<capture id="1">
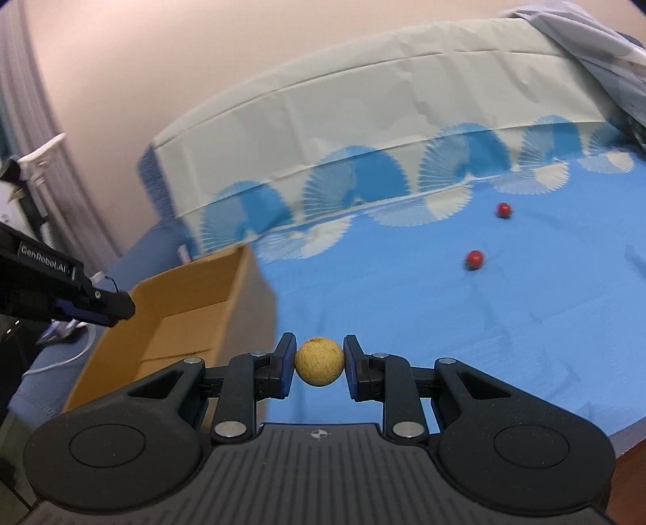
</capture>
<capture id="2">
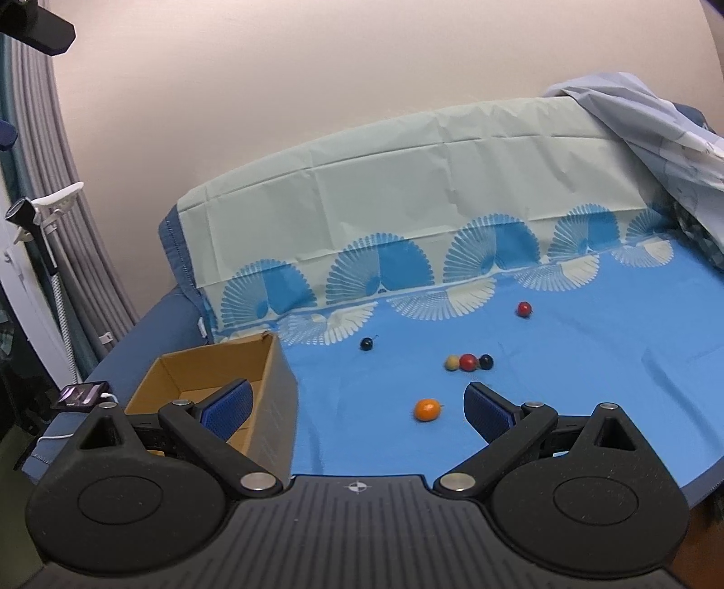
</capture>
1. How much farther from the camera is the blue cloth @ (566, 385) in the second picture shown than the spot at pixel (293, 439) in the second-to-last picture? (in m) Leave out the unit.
0.399
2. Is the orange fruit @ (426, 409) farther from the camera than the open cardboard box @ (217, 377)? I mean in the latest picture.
nope
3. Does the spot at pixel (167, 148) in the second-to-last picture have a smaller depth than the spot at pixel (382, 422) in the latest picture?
nope
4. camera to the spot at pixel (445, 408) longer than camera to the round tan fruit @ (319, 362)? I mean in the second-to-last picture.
nope
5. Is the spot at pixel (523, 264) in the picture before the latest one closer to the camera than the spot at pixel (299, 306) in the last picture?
yep
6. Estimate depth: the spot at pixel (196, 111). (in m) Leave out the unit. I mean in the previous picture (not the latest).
0.684
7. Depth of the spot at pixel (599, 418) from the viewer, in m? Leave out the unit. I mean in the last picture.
0.073
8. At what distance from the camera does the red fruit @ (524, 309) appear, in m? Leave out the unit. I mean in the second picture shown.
0.631
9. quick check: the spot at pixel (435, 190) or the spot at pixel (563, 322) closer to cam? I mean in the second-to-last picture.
spot at pixel (563, 322)
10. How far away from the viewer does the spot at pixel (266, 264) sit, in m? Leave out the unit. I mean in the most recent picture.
0.831
